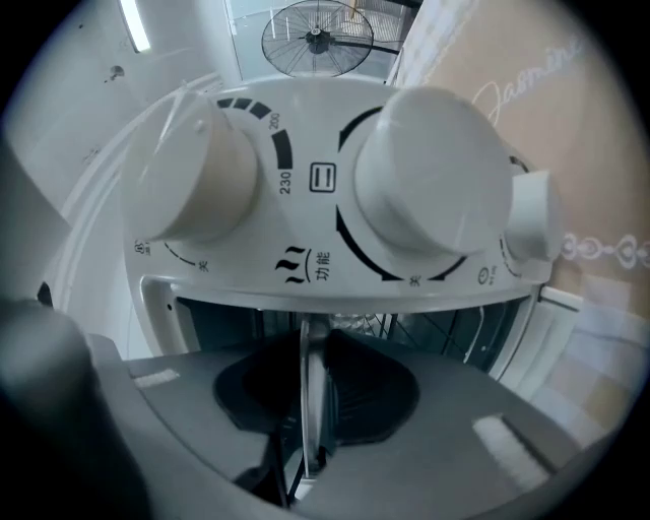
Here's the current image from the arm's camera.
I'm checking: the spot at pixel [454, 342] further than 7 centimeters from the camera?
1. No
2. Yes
2.
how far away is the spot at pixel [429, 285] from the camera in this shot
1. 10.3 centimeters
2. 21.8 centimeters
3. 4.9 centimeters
3.
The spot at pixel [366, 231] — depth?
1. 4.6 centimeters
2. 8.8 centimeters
1.
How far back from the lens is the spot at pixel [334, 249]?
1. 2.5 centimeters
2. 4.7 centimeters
2.
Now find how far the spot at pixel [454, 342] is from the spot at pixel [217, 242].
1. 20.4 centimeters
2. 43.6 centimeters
1.
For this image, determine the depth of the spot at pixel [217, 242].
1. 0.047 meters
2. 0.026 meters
1.
